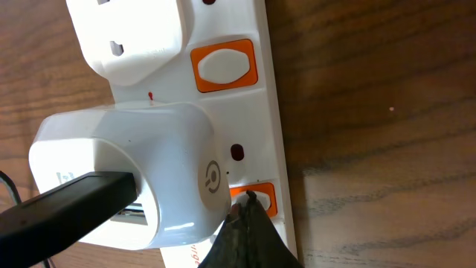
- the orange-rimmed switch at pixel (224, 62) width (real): 2 cm
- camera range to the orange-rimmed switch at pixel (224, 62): 8 cm
